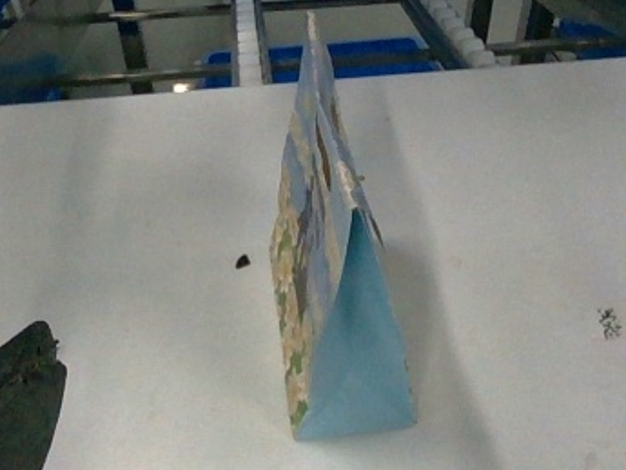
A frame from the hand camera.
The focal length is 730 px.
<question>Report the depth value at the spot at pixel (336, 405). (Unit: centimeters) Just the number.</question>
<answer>32.7</answer>
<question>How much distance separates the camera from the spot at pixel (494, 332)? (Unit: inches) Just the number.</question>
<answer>15.1</answer>
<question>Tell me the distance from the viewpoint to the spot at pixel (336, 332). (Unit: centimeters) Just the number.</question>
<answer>29.7</answer>
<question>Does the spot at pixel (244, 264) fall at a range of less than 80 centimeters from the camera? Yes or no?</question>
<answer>Yes</answer>
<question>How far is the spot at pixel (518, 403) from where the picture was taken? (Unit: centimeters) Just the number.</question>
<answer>35.6</answer>
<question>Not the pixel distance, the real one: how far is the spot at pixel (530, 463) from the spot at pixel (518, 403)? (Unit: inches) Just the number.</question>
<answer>1.2</answer>
